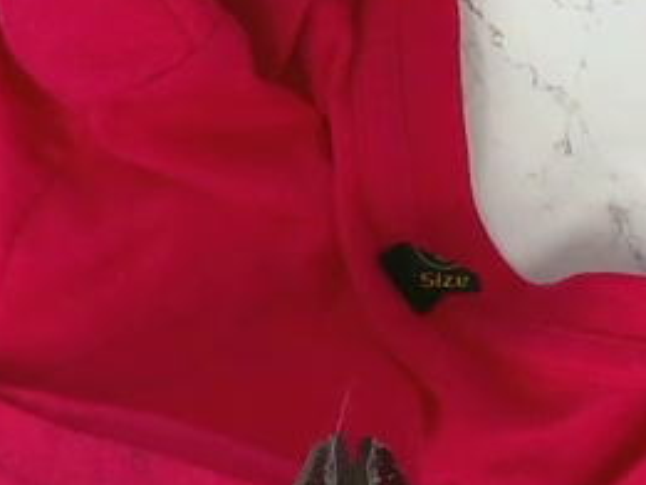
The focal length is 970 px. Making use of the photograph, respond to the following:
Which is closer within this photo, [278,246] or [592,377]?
[592,377]

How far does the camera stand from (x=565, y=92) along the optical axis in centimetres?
21.5

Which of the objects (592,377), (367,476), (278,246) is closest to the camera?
(367,476)

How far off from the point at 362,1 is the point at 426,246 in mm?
55

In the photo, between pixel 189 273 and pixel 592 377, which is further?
pixel 189 273

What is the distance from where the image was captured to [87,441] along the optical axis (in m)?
0.248

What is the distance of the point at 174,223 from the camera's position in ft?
0.776

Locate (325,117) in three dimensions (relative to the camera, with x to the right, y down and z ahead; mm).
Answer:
(1, -27, 220)

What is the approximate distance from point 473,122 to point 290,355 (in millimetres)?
70

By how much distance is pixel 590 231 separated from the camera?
0.711 ft

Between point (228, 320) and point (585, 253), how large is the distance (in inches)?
3.40

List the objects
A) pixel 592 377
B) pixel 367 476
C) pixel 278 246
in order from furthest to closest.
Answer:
pixel 278 246, pixel 592 377, pixel 367 476

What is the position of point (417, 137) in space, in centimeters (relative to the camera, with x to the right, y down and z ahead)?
(2.1, -2.3, 21.6)

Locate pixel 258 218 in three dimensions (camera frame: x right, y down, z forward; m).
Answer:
(-0.015, -0.005, 0.229)

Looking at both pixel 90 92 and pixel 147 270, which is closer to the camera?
pixel 90 92

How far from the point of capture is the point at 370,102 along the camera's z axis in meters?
0.216

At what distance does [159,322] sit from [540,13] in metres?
0.116

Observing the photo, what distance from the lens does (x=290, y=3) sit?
0.216m

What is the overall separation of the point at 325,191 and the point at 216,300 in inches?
1.56

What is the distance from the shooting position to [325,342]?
0.231m

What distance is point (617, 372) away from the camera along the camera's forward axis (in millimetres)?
205

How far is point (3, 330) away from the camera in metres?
0.256
